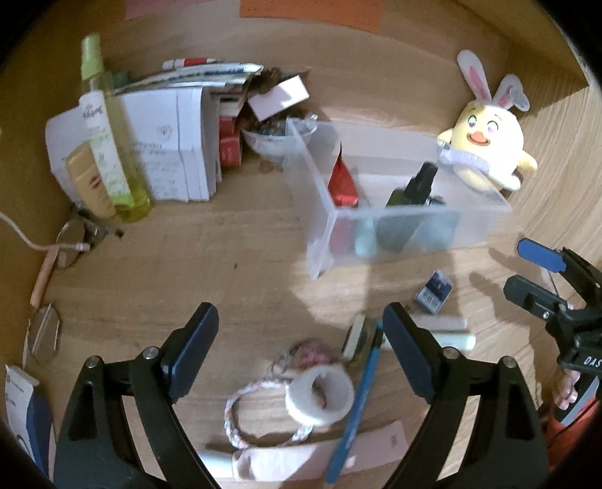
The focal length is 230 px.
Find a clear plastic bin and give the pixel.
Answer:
(323, 210)

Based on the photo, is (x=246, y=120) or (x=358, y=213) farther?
(x=246, y=120)

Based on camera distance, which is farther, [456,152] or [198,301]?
[456,152]

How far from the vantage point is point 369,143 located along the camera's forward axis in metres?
0.280

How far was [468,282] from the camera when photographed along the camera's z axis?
212 millimetres

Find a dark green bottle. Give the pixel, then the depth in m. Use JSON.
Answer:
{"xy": [412, 192], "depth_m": 0.178}

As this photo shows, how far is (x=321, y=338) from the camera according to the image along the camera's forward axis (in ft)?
0.547

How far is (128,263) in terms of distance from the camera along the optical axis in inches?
7.31

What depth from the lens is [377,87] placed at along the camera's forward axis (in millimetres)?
311

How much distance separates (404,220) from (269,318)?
0.129 metres

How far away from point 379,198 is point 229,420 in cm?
29.0

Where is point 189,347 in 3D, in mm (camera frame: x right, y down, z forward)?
(-41, 39, 72)

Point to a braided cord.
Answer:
[240,410]

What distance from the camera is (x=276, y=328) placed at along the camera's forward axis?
6.63 inches

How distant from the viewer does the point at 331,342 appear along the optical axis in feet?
0.542

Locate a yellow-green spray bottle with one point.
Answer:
[109,131]

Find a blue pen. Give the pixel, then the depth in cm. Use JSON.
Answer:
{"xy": [356, 406], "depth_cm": 11.8}

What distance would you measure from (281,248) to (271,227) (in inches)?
1.14

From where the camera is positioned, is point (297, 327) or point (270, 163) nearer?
point (297, 327)

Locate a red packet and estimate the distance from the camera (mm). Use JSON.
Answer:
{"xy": [340, 182], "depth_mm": 194}

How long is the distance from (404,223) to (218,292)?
161 millimetres

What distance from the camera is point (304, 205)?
8.25 inches

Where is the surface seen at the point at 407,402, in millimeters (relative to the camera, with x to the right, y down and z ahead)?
(83, 123, 133)
